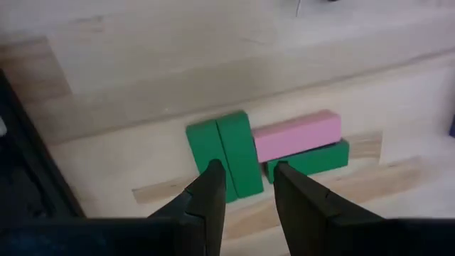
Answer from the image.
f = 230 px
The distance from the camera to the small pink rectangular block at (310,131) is 7.4 inches.
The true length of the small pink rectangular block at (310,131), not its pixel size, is 2.9 inches.
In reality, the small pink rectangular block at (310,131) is 1.1 inches wide.
